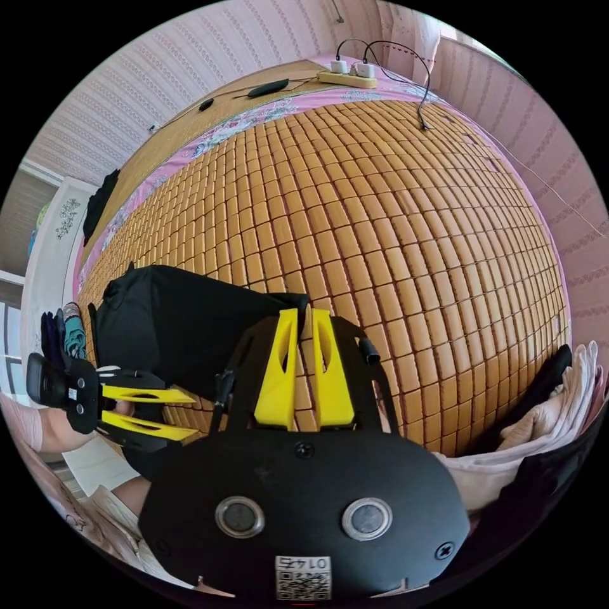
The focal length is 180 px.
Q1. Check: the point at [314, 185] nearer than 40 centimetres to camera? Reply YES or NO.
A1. YES

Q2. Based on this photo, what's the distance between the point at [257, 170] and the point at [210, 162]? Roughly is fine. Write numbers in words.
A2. Seventeen centimetres

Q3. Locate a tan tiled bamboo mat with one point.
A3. [393, 210]

